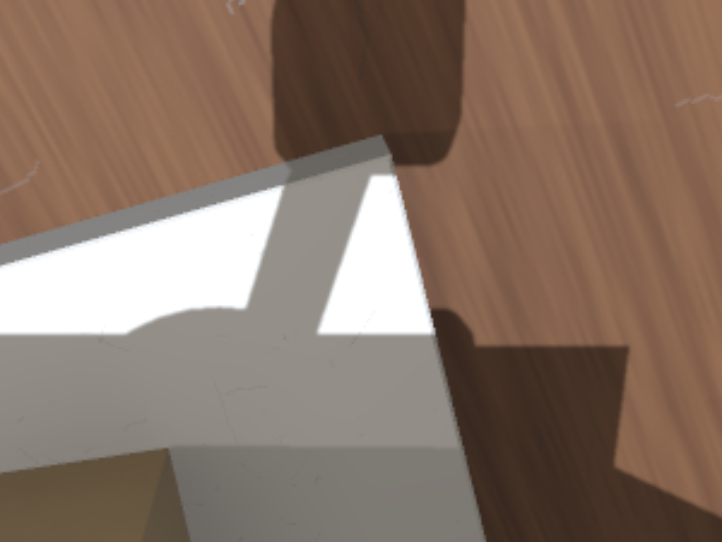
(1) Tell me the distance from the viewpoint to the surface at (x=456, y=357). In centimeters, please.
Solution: ~23.9 cm
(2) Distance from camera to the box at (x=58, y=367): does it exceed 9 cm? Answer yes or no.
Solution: yes
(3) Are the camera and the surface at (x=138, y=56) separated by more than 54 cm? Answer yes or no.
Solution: no
